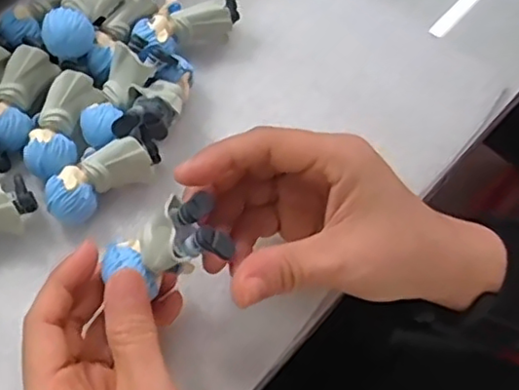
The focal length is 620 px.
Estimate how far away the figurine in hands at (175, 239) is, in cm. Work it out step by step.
Opposite edges: (100, 265), (213, 208)
True size ≈ 5.3 cm
Size in the image = √((213 - 100)² + (265 - 208)²) = 127 px
Distance from the camera = focal length × true size / size in the image = 620 × 5.3 / 127 = 25.9 cm
